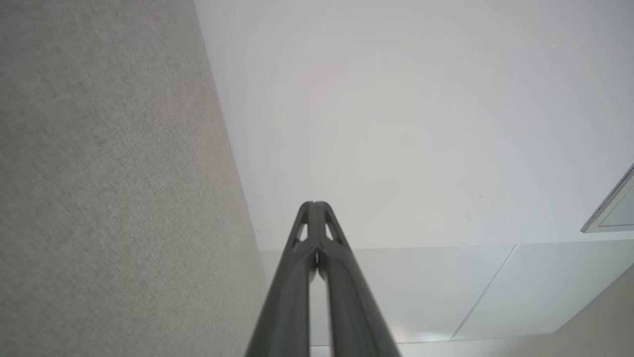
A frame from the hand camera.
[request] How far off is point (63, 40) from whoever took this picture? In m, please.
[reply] Maybe 0.134 metres.
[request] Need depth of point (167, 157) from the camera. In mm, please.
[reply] About 230 millimetres.
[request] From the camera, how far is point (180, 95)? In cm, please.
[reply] Estimated at 25.8 centimetres.
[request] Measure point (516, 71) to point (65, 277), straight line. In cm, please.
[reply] About 67.2 centimetres apart.
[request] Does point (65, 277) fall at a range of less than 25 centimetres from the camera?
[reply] Yes
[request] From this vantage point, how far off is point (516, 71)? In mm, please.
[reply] Around 452 millimetres.
